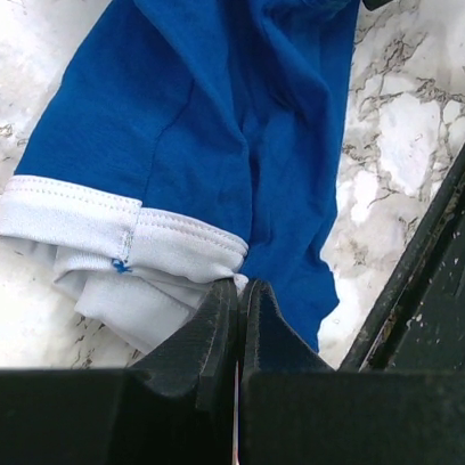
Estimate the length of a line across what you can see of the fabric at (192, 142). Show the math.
Physical span ≈ 10.6 cm
Endpoints: (41, 120), (338, 164)
Span in the image = √((338 - 41)² + (164 - 120)²) = 300 px
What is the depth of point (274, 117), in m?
0.168
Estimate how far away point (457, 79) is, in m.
0.254
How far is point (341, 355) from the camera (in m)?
0.200
